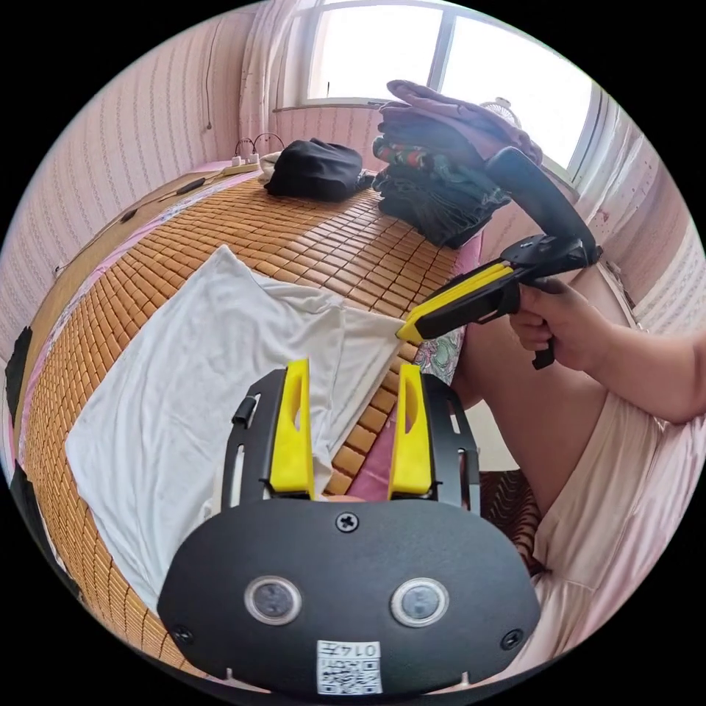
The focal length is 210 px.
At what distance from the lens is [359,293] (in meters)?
0.31

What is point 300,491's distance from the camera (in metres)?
0.06

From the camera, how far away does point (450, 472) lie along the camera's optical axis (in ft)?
0.21

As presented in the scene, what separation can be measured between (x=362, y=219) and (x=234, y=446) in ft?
1.76

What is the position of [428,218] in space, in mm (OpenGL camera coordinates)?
(170, 330, -396)

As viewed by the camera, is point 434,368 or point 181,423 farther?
point 434,368

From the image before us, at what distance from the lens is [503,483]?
0.876ft

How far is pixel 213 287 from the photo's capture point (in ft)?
0.94

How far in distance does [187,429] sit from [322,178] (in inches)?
24.13

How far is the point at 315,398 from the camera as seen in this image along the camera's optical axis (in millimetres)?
226

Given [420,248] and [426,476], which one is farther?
[420,248]

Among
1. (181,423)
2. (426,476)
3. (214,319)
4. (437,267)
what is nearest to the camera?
(426,476)

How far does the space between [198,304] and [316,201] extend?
1.459ft

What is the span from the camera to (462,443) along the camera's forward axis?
2.88 inches

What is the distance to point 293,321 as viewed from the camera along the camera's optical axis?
27.0 centimetres

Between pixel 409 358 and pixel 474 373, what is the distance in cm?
15.9

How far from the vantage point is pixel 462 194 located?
32.9 centimetres

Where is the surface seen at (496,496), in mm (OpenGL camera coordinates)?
(239, -230, -256)

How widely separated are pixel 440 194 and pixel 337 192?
27.0cm

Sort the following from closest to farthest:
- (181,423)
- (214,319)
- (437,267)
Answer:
(181,423) → (214,319) → (437,267)

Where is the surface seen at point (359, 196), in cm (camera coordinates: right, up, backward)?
(1.5, 50.5, -52.2)

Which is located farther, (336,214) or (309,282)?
(336,214)

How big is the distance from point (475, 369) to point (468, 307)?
0.24 m
